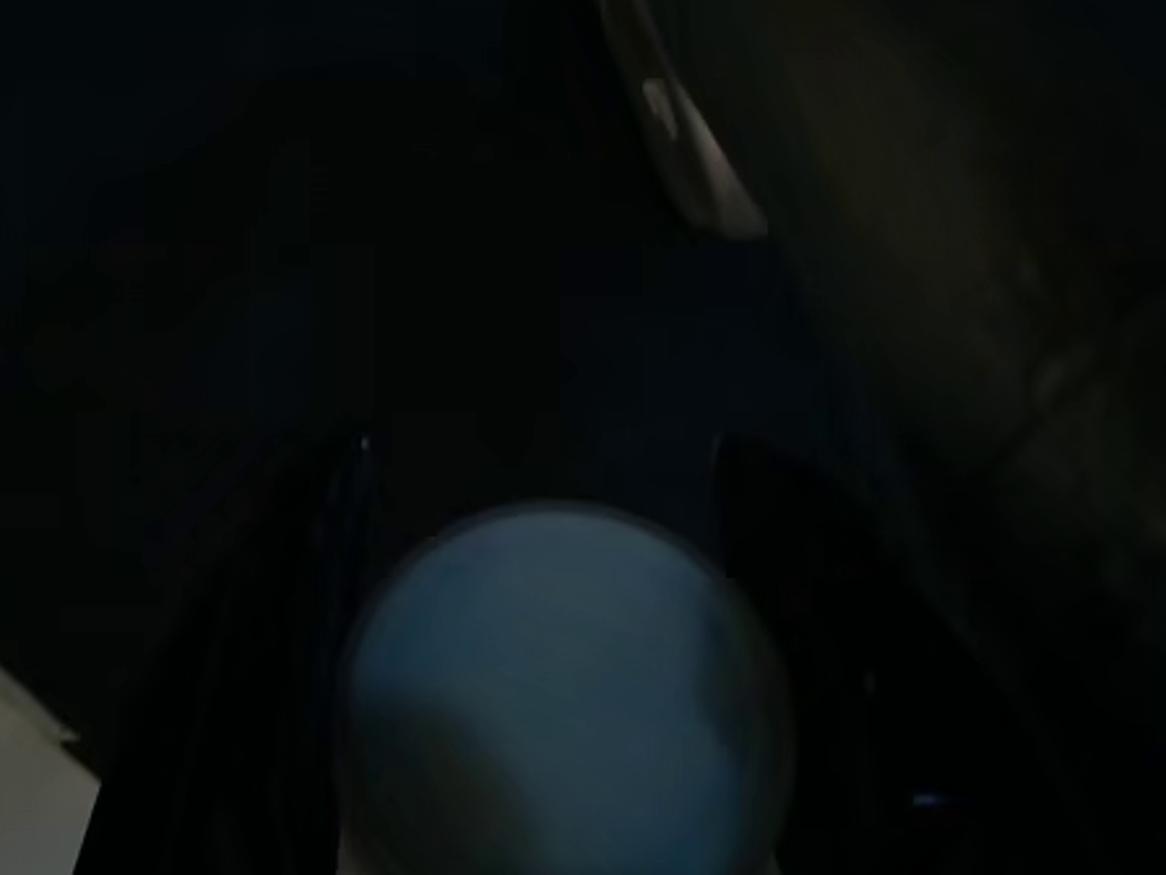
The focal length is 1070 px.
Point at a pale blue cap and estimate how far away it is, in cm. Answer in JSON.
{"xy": [563, 722], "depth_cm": 8.4}
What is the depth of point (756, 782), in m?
0.08
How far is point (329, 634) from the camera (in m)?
0.09
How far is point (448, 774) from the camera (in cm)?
8.2
